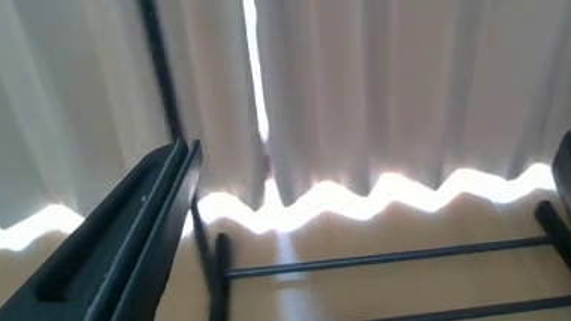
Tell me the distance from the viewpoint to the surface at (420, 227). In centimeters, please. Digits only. 105.0
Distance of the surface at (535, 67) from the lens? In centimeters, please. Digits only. 93.7
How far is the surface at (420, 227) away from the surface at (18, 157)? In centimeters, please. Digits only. 88.0
